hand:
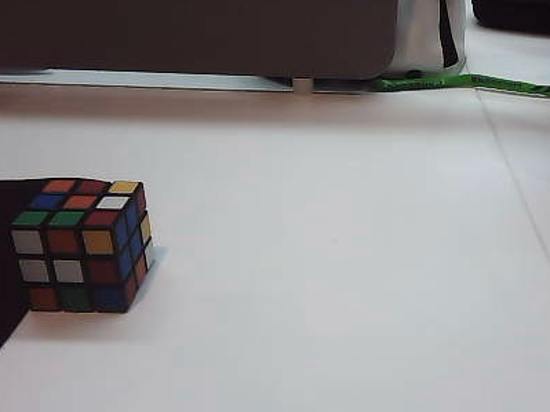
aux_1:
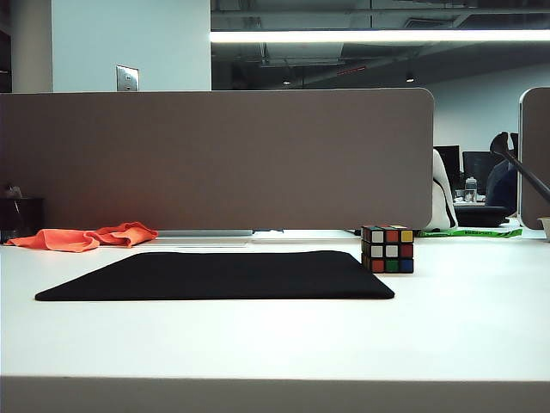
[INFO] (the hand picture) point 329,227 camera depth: 45.3cm.
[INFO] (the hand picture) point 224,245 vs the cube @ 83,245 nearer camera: The cube @ 83,245.
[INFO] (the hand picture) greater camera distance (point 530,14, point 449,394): Point 530,14.
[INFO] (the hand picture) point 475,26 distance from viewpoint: 98.0cm.
